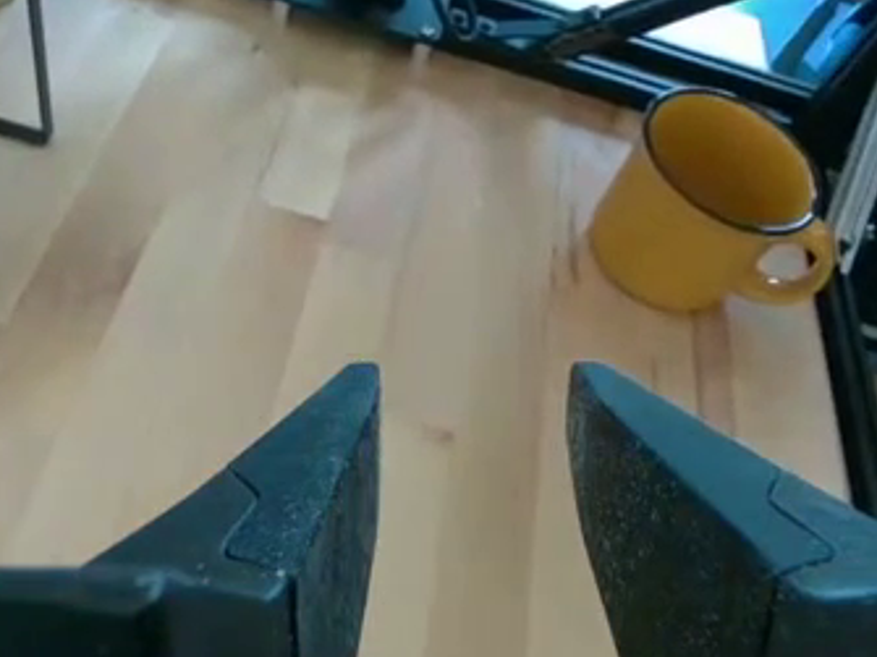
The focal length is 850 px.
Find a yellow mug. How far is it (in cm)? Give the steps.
Location: (718, 155)
Edge pixels: (623, 165), (829, 274)
Apparent size = √((829 - 623)² + (274 - 165)²) = 233 px
Actual size ≈ 14.2 cm
Depth = focal length · actual size / apparent size = 850 · 14.2 / 233 = 51.8 cm
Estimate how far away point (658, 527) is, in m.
0.078
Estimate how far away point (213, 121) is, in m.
0.547
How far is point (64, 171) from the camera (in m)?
0.494
